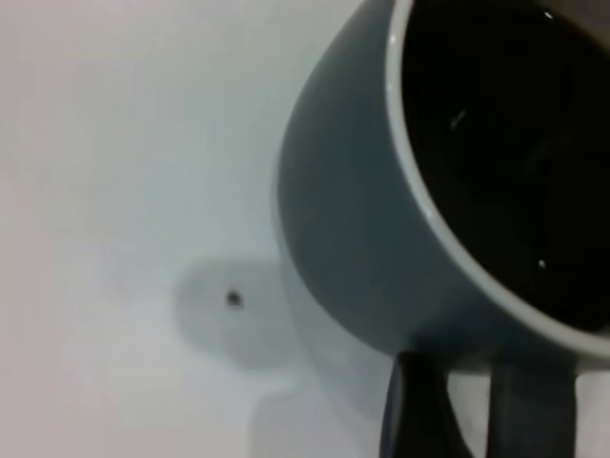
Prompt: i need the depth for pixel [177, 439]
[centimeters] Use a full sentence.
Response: The depth of pixel [177, 439] is 17.5 centimeters.

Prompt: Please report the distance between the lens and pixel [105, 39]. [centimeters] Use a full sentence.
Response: Pixel [105, 39] has a depth from the camera of 18.5 centimeters.

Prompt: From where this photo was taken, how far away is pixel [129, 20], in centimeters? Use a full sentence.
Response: Pixel [129, 20] appears at a camera distance of 18.7 centimeters.

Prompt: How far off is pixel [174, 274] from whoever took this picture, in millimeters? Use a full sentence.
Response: Pixel [174, 274] appears at a camera distance of 181 millimeters.

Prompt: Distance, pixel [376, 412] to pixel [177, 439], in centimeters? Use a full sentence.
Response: Pixel [376, 412] and pixel [177, 439] sit about 6.3 centimeters from each other.

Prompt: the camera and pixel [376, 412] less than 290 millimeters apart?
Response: yes

